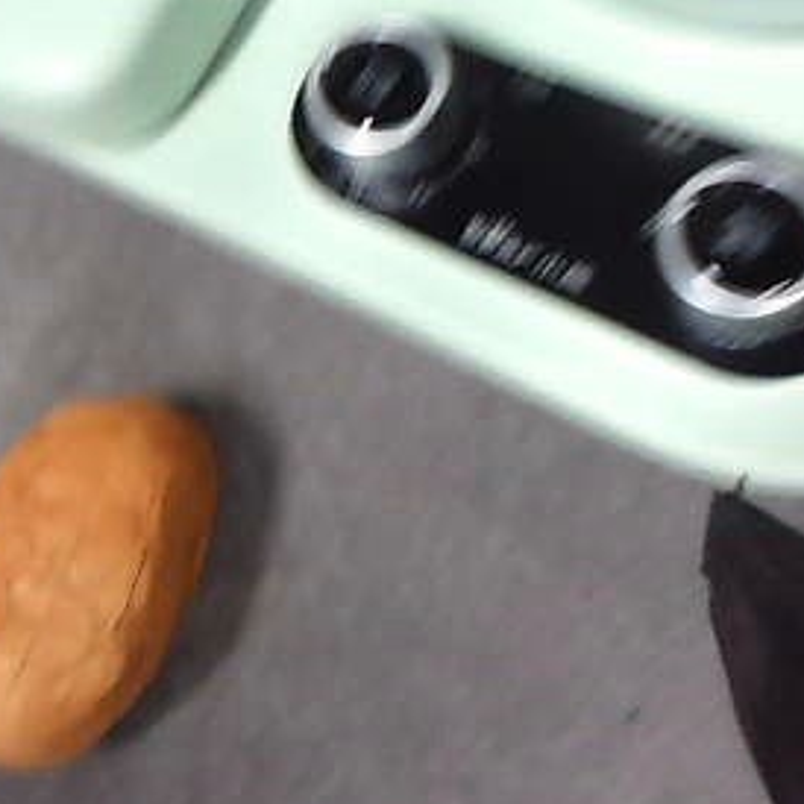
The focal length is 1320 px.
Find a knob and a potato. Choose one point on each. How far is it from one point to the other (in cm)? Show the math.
Knob: pixel (752, 233), depth ≈ 26.1 cm
Potato: pixel (86, 538), depth ≈ 31.1 cm
Gap in the image plane ≈ 15.6 cm
Depth gap = 31.1 − 26.1 = 5.0 cm
Distance = √(gap in the image plane² + depth gap²) = √(15.6² + 5.0²) = 16.4 cm
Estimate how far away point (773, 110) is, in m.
0.288
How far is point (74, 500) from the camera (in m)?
0.314
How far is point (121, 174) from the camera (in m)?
0.335
